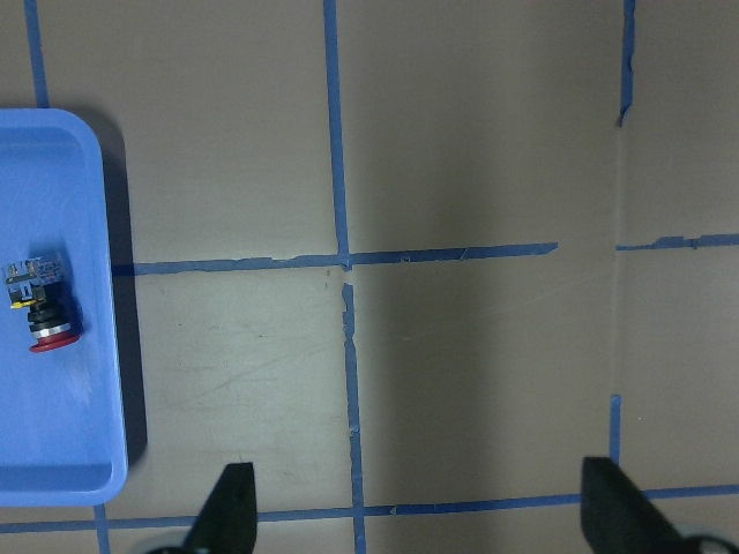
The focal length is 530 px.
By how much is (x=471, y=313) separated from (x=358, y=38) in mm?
251

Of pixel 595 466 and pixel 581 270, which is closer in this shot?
pixel 595 466

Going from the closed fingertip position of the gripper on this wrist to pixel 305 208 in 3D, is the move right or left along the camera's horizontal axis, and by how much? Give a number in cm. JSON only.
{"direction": "left", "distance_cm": 7.1}

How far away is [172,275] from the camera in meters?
0.464

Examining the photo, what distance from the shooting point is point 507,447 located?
1.627 ft

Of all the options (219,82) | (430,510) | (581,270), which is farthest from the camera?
(430,510)

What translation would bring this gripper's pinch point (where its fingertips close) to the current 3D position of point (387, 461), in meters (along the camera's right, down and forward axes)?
(0.000, 0.113, 0.335)

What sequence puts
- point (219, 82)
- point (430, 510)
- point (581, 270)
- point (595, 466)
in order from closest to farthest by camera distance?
point (595, 466), point (219, 82), point (581, 270), point (430, 510)

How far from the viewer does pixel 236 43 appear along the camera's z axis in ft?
1.425

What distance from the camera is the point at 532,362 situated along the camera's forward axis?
0.483 meters

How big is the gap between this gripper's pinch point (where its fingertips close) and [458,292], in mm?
320

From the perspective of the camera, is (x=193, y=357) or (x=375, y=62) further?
(x=193, y=357)

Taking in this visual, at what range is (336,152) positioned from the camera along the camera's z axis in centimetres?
45.0

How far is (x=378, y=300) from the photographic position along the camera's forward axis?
471 millimetres

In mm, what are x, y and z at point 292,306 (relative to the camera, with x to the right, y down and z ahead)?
(-72, 27, 470)

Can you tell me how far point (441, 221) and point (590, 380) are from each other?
20.1 cm

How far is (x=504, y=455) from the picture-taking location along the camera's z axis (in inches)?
19.57

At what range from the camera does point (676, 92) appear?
44.9 cm

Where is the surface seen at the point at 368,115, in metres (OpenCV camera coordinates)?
(-0.005, -0.134, 0.446)

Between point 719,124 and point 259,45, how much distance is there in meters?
0.394

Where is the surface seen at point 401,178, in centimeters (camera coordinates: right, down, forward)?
(2.3, -8.3, 45.5)

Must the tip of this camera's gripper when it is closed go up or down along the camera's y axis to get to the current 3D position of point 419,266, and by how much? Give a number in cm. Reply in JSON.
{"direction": "up", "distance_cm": 6.7}

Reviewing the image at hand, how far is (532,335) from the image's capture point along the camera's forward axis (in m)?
0.479

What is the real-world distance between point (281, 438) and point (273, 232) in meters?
0.188

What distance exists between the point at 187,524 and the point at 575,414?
1.234 feet

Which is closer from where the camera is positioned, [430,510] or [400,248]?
[400,248]

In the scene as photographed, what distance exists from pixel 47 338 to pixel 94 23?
10.32 inches
